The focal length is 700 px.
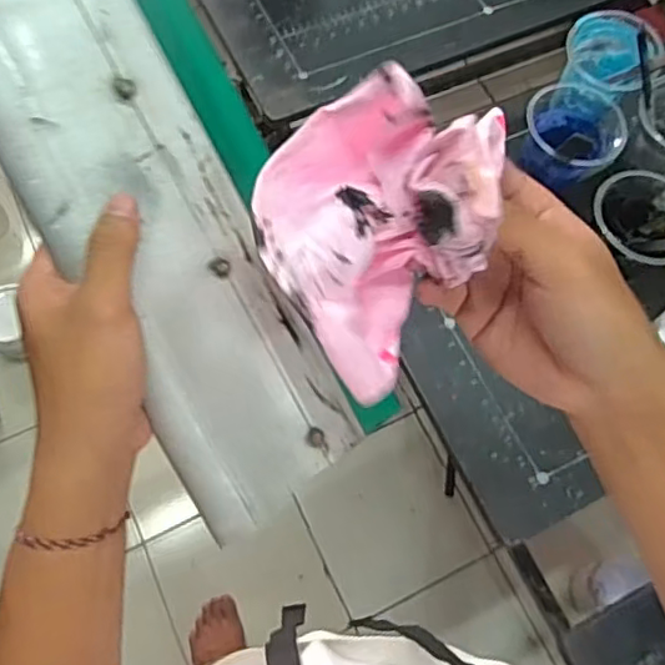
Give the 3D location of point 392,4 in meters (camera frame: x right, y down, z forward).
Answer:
(0.071, -0.389, 0.803)

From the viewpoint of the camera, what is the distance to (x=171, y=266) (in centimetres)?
34.6

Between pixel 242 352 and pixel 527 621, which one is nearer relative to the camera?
pixel 242 352

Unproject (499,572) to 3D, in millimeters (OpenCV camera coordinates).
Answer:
(300, 430, 1357)

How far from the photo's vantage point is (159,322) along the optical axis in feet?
1.119

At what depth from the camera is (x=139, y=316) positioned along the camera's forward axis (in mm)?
336

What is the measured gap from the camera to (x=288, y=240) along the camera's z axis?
31.4cm

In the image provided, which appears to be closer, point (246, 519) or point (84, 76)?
point (84, 76)

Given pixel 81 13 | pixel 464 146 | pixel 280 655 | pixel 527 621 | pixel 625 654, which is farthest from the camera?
pixel 527 621

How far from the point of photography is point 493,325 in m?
0.358

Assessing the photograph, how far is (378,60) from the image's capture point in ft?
2.552

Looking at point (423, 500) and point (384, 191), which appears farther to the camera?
point (423, 500)

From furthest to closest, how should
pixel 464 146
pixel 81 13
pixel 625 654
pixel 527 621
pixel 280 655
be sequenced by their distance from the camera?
pixel 527 621
pixel 625 654
pixel 280 655
pixel 81 13
pixel 464 146

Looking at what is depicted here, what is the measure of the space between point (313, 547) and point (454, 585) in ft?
0.865

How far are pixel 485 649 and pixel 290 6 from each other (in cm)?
110.4

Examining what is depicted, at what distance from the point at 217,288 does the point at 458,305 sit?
123 millimetres

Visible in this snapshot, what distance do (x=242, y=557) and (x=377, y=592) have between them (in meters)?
0.256

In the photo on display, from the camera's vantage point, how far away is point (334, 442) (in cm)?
39.2

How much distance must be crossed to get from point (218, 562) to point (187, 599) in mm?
82

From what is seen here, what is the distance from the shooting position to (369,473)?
4.593 ft

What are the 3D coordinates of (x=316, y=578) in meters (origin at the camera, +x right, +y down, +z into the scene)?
(-0.033, 0.441, 1.331)

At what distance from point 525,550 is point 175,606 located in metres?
0.627

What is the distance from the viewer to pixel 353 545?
53.78 inches
